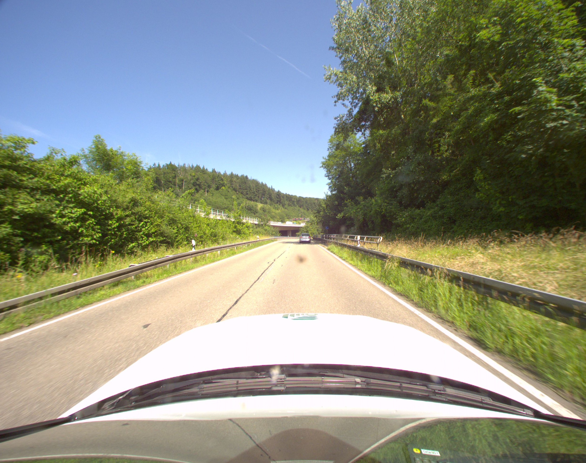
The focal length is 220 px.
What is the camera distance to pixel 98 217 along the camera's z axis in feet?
27.7

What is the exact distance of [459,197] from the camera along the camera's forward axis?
13.6m

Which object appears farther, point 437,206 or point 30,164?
point 437,206

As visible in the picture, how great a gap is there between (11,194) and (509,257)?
13058 mm

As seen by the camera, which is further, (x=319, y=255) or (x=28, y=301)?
(x=319, y=255)

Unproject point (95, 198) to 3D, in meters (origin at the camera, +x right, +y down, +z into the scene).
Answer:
(-7.05, -1.11, 7.68)

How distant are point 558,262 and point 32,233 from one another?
13.0 m

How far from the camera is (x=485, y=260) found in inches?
234

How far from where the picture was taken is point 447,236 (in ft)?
41.3

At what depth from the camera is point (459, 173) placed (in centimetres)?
1416

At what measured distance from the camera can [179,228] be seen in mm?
14672

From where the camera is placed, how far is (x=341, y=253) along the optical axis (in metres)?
13.8

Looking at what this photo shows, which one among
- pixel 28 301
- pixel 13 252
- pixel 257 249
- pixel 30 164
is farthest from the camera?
pixel 257 249

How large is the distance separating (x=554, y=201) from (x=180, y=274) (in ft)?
45.1

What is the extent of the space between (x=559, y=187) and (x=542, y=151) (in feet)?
11.4

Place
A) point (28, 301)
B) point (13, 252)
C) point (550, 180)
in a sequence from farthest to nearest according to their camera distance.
point (550, 180) → point (13, 252) → point (28, 301)

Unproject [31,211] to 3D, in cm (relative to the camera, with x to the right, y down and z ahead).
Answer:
(-654, -46, 540)

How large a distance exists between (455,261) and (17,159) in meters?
12.8

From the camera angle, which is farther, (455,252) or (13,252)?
(455,252)

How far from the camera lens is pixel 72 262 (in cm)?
727

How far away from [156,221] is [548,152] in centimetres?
1684

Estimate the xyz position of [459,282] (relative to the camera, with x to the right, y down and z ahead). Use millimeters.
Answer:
(3076, 971, 4149)

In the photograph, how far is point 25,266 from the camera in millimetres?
5930
